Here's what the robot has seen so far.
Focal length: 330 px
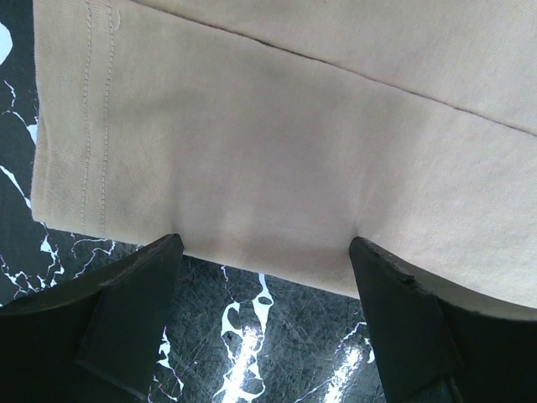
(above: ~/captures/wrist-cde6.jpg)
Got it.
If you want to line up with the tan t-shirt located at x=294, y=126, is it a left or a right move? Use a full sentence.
Relative to the gripper, the tan t-shirt located at x=294, y=126 is on the right.

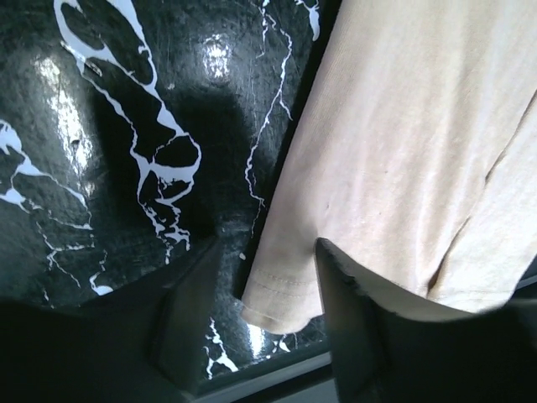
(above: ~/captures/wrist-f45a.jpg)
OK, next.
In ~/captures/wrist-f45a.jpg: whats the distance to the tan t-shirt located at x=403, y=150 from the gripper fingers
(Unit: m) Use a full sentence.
The tan t-shirt located at x=403, y=150 lies roughly 0.083 meters from the fingertips.

